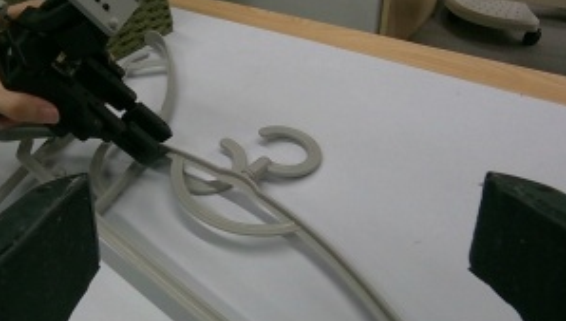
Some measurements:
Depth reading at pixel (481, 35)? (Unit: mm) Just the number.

1770

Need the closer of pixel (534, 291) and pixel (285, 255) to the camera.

pixel (534, 291)

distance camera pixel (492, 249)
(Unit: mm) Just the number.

92

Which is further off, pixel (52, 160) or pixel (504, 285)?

pixel (52, 160)

